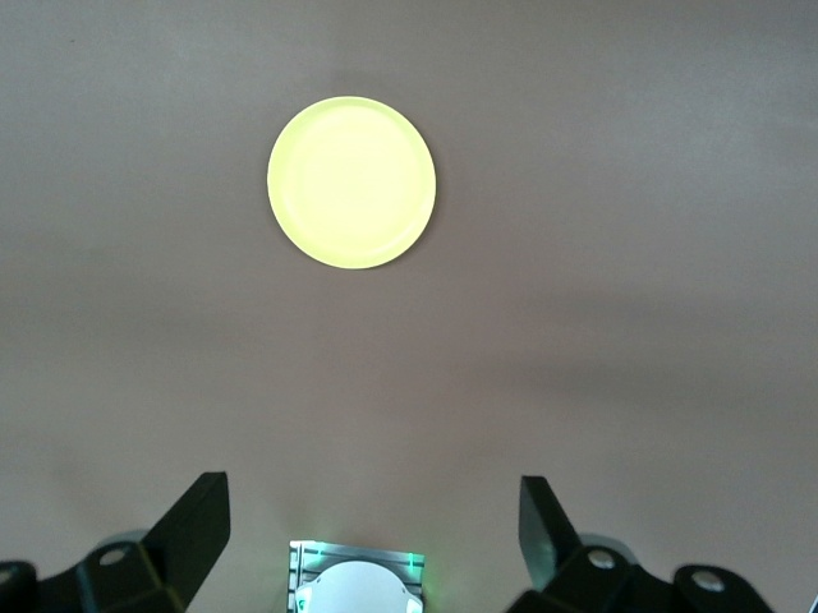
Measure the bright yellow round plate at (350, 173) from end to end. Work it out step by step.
True size ≈ 18.4 cm
Edge pixels: (351, 97), (351, 267)
Apparent size = 267 - 97 = 170 px
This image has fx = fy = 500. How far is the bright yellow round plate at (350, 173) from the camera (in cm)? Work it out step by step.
Depth = focal length · true size / apparent size = 500 · 18.4 / 170 = 54.1 cm
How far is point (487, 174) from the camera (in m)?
0.552
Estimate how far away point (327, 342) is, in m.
0.614
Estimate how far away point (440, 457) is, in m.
0.657
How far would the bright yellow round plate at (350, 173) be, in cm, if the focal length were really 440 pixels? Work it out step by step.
Depth = focal length · true size / apparent size = 440 · 18.4 / 170 = 47.6 cm
